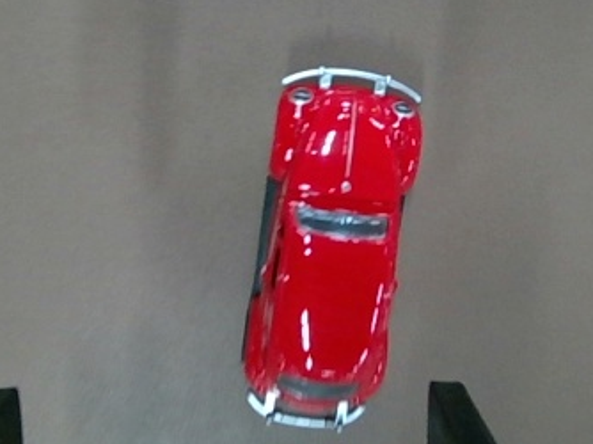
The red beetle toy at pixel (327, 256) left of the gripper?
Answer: no
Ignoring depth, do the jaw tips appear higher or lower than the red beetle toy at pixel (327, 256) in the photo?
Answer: lower
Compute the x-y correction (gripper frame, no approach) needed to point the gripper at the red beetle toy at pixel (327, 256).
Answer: right 0.026 m, then up 0.026 m
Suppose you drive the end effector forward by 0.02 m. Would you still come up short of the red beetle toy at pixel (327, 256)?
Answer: yes
